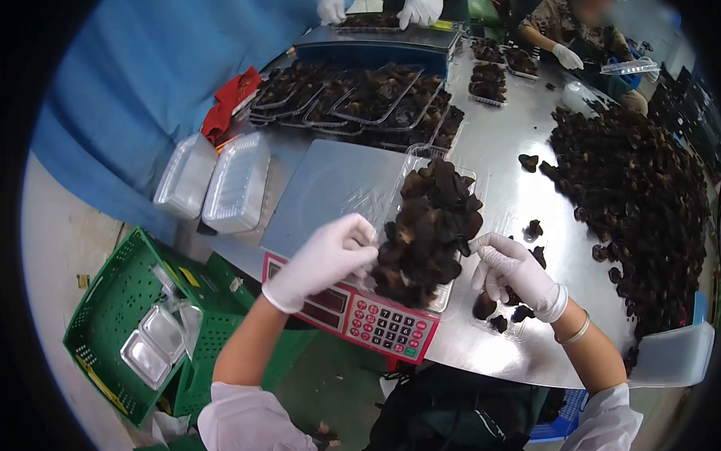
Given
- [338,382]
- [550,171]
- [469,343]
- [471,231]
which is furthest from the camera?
[338,382]

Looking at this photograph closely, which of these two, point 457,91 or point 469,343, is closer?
point 469,343

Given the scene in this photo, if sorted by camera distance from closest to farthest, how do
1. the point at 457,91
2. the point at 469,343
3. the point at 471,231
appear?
the point at 471,231, the point at 469,343, the point at 457,91

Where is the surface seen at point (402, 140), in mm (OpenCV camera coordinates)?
(83, -175, 453)

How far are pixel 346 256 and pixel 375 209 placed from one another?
0.367 ft

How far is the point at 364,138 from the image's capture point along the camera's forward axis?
1.628ft

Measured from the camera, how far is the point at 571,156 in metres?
0.390

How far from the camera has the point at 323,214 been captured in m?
0.350

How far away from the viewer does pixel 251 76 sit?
29.58 inches

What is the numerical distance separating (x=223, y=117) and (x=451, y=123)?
0.743m

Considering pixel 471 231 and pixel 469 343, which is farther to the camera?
pixel 469 343

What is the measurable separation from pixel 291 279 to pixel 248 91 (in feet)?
2.774

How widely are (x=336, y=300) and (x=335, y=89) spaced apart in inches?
18.16

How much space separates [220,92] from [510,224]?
1.036 m

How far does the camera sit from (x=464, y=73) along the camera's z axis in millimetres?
586

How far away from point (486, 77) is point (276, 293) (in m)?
0.740

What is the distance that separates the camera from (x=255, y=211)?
48.1 cm

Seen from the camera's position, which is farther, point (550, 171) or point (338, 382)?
point (338, 382)

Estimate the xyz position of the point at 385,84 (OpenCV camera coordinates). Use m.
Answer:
(0.047, -0.296, 0.429)

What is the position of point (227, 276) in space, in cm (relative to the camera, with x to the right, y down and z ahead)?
(-55.7, 20.8, 85.3)

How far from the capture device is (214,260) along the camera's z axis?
94.8 cm

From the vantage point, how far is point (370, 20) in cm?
48.8

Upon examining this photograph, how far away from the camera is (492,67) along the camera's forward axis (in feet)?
1.742
